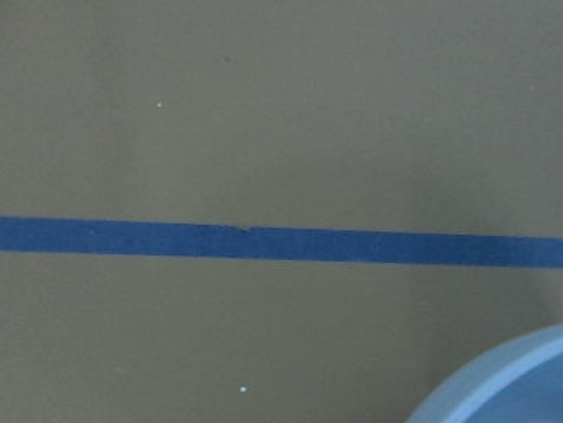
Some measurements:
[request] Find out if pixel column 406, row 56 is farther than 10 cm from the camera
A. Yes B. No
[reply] A.
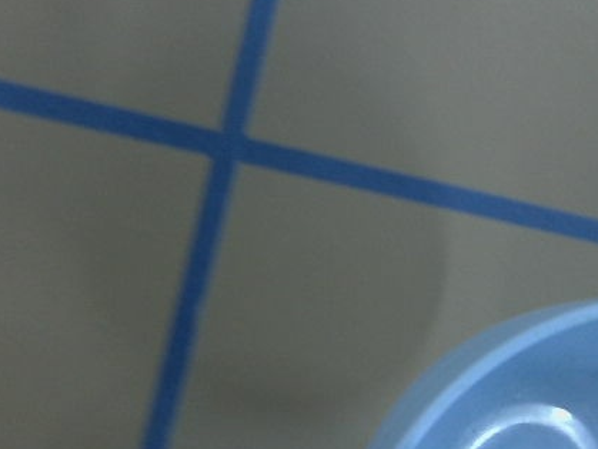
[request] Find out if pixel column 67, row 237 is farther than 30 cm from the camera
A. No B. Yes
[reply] A.
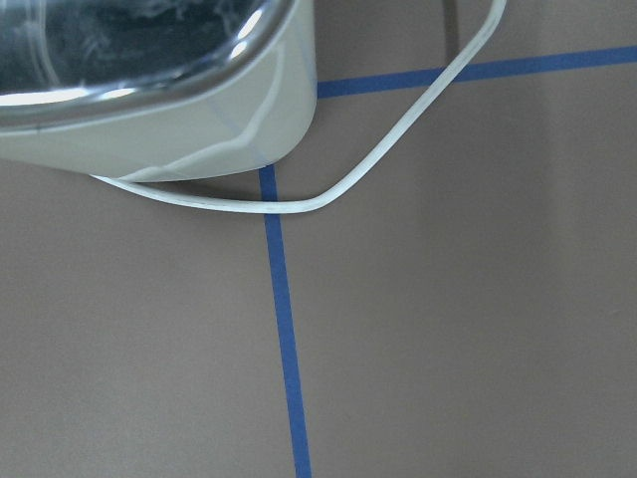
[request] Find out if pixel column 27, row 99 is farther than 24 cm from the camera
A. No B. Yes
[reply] A.
